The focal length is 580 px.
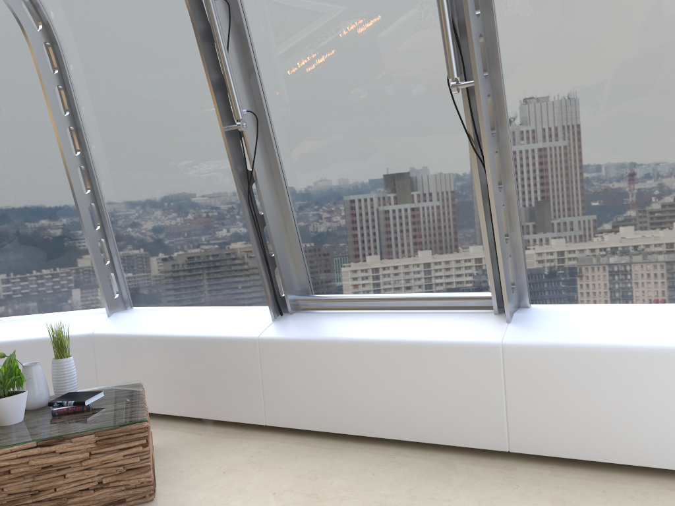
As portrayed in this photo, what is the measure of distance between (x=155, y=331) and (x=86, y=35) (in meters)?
2.14

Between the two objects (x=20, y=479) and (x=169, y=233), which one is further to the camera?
(x=169, y=233)

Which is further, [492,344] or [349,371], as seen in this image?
[349,371]

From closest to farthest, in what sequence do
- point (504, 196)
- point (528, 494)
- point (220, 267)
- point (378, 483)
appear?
1. point (528, 494)
2. point (378, 483)
3. point (504, 196)
4. point (220, 267)

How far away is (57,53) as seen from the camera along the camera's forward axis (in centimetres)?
425

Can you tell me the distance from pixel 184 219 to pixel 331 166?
1.33m

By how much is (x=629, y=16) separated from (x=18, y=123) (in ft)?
13.6

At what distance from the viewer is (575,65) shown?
289cm

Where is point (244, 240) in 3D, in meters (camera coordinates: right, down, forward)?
(-0.67, -0.09, 4.18)

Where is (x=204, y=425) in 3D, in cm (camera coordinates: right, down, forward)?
(-92, 119, 403)

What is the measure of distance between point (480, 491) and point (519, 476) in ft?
0.83

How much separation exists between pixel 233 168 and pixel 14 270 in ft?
7.97

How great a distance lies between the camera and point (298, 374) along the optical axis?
3.62 meters

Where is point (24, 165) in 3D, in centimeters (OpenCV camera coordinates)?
(-243, -68, 453)

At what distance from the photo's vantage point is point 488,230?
3.18 m

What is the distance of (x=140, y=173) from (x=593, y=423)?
11.3 ft

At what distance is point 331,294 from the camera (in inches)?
152

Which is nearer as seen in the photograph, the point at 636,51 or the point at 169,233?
the point at 636,51

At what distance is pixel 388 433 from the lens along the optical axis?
3.37m

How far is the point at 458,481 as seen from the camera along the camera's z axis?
9.46 feet

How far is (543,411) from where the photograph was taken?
9.69 ft

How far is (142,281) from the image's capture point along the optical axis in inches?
189

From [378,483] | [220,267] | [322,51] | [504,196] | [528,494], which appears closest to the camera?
[528,494]
